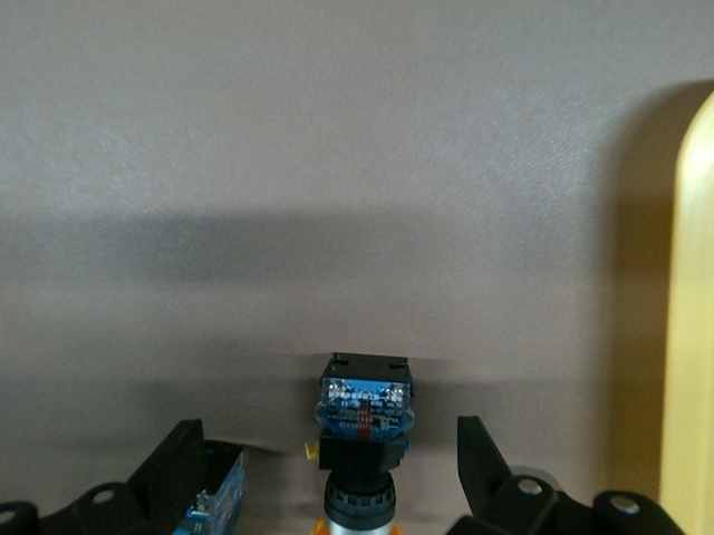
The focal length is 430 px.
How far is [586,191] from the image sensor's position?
0.163 meters

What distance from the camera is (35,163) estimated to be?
0.182 metres

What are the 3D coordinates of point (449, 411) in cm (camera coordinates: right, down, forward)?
(3.8, 6.1, 18.4)

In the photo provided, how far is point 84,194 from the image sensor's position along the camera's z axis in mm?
182

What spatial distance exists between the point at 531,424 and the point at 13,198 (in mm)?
242

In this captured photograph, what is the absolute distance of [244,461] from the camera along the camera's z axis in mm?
196

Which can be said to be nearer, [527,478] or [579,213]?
[527,478]

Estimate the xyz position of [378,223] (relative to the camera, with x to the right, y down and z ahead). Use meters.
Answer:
(0.008, -0.018, 0.174)

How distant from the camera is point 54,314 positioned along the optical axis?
193mm

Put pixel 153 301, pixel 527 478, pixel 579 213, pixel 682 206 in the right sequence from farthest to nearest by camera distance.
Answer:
pixel 153 301 → pixel 579 213 → pixel 682 206 → pixel 527 478

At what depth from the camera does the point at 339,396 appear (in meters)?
0.158

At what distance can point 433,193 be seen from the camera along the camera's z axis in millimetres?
170

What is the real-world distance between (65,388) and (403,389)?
6.24 inches

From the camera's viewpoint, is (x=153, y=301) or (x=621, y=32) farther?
(x=153, y=301)

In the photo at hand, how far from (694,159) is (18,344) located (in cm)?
27.8

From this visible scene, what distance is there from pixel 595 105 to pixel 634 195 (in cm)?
3.7

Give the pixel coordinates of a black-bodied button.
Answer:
(364, 407)

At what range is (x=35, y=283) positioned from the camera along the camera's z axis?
0.191 meters
